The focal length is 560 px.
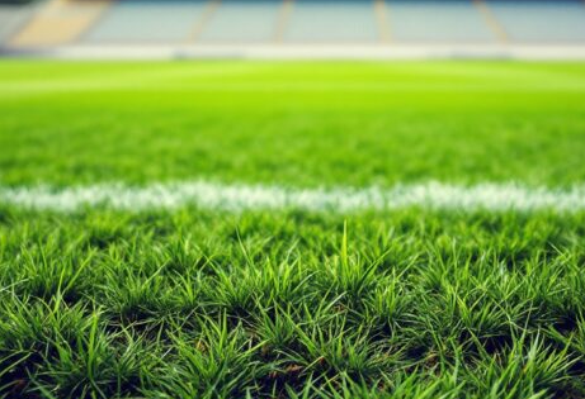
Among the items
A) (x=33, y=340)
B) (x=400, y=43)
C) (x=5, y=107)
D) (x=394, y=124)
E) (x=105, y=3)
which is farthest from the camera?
(x=105, y=3)

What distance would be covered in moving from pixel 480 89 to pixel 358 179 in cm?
796

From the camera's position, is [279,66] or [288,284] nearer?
[288,284]

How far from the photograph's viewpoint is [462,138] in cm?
406

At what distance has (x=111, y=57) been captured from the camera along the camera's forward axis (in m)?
33.0

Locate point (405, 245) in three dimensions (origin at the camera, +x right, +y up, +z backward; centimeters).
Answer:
(32, -13, -157)

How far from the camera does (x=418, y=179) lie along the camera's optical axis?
269 cm

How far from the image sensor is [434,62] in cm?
2514

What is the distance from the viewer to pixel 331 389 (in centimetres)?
91

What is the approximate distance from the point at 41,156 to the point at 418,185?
7.24 feet

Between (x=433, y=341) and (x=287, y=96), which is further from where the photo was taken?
(x=287, y=96)

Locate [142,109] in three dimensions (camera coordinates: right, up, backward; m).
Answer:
(-1.68, 1.01, -6.46)

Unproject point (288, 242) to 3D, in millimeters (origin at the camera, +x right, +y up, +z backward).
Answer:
(-10, -130, -1672)

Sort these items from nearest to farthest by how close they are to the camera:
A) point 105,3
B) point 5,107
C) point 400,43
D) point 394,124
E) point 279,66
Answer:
point 394,124, point 5,107, point 279,66, point 400,43, point 105,3

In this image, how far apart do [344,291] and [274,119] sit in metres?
4.26

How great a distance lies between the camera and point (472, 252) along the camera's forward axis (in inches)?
60.2

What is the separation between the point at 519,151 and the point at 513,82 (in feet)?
28.6

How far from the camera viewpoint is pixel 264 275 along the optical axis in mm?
1294

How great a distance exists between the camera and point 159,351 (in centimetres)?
108

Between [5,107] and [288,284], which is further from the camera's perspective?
[5,107]

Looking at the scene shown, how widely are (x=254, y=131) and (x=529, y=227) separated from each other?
10.4 ft

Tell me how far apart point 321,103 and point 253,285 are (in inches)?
244

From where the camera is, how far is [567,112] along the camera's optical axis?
5885mm
